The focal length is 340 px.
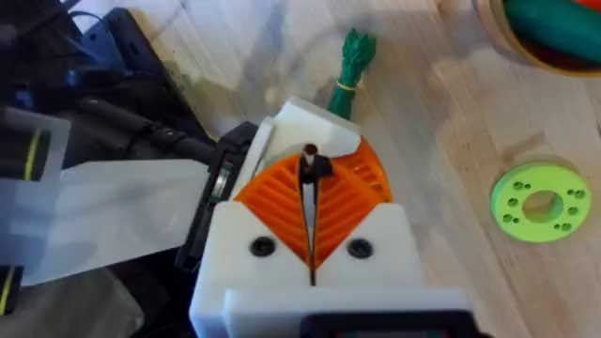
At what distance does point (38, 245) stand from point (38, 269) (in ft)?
0.041

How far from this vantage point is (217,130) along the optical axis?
418 mm

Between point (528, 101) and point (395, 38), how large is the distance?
0.481 ft

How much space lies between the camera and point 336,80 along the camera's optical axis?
0.369 meters

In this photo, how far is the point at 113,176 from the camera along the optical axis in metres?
0.163

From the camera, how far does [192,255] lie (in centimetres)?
22.4

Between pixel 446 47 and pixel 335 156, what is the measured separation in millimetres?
210

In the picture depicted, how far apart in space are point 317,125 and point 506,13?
0.175 m

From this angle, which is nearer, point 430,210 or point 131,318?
point 430,210

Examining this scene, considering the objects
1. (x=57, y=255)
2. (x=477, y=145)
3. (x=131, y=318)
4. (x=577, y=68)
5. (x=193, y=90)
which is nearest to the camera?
(x=57, y=255)

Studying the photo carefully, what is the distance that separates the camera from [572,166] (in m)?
0.354

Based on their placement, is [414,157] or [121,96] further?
[414,157]

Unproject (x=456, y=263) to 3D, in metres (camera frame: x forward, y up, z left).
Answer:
(0.415, -0.120, -0.184)

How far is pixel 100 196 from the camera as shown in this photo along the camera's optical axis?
0.159 meters

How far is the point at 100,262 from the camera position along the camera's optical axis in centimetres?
17.0

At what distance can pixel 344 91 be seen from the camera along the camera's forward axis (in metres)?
0.349

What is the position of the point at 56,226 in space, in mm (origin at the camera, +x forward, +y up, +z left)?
(145, -27, 105)
